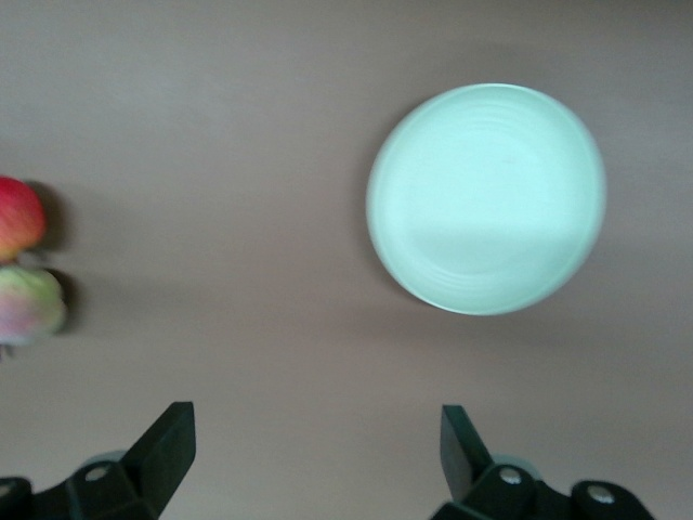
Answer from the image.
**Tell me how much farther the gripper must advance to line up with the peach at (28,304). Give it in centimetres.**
Still 25.9 cm.

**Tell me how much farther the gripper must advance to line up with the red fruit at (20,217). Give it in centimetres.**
Still 25.0 cm.

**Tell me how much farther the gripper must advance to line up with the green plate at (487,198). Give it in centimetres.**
Still 27.4 cm.

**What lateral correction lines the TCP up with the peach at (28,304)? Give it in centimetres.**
31.1 cm left, approximately.

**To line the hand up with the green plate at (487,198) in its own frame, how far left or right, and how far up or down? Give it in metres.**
Go 0.155 m right and 0.093 m up.

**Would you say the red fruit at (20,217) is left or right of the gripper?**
left

